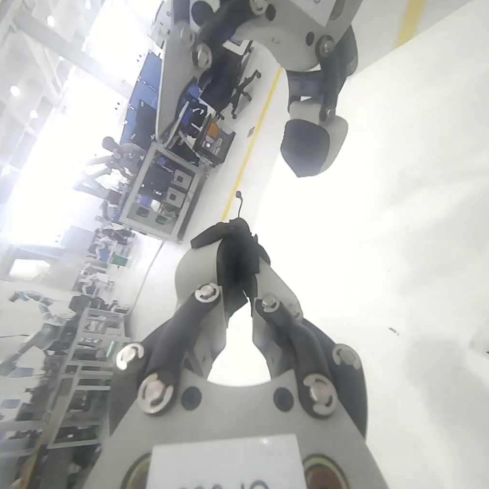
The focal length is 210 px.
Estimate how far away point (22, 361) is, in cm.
314.0
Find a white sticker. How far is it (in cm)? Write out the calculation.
Location: (258, 469)
Endpoints: (149, 468), (302, 468)
Size in pixels = 302 - 149 = 153 px
Actual size ≈ 3.4 cm
Depth = focal length × actual size / size in pixels = 210 × 3.4 / 153 = 4.7 cm
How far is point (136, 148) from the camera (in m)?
3.17
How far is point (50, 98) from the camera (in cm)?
491.3
